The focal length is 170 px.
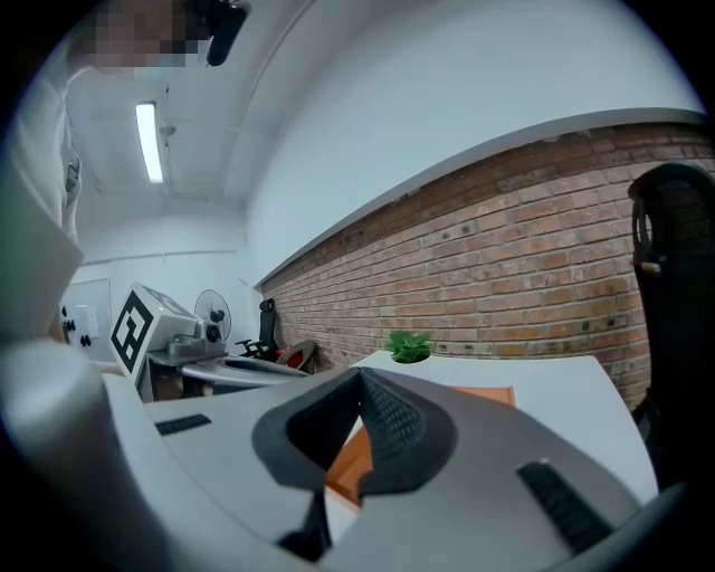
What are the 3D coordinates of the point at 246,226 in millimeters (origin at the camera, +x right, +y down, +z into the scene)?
(-2171, -1147, 2819)

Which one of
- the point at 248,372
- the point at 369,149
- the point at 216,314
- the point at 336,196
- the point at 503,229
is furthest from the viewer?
the point at 216,314

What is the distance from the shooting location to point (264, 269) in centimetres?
205.1

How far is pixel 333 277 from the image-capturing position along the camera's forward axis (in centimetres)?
121.3

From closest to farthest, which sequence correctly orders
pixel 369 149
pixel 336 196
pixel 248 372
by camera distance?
pixel 248 372 < pixel 369 149 < pixel 336 196

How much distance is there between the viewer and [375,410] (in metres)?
0.080

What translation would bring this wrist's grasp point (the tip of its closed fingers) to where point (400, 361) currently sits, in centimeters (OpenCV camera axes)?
(11.5, 14.4, 30.6)

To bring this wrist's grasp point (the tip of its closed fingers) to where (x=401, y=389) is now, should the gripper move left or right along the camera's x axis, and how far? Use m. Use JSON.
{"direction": "right", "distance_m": 0.028}

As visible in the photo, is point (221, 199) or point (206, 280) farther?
point (221, 199)

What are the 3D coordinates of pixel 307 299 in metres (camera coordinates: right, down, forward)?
(-0.475, 0.134, 1.532)

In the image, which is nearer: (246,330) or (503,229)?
(503,229)

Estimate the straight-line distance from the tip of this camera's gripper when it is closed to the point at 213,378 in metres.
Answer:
0.097

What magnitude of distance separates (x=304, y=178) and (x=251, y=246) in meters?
1.935

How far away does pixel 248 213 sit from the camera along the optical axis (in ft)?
8.744

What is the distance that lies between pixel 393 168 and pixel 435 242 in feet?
1.196

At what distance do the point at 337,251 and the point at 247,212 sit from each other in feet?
9.075

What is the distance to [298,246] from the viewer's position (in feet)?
4.151

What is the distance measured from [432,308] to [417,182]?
54.2cm

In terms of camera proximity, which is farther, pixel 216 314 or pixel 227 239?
pixel 227 239

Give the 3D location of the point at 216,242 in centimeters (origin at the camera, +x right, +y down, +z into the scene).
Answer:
(-262.5, -78.5, 252.5)

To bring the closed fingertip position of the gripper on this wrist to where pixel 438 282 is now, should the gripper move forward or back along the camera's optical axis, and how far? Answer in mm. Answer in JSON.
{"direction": "forward", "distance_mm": 579}

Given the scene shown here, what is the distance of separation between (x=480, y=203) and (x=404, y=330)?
2.151ft

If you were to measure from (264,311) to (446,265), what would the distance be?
8.179 feet

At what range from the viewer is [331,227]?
95.8 centimetres

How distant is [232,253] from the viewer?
8.883ft

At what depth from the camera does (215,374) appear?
9.1 cm

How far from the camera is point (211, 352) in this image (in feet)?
0.433
